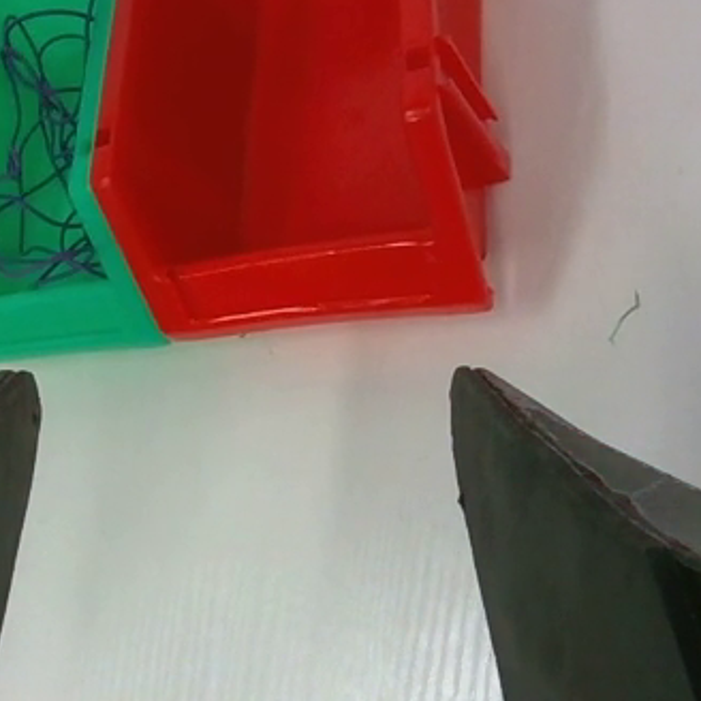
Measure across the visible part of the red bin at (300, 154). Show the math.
Real span ≈ 12.8 cm
Edges: (110, 56), (480, 45)
Apparent span = √((480 − 110)² + (56 − 45)²) = 370 px
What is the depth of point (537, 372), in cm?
28.7
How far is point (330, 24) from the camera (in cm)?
37.9
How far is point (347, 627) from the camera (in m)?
0.294
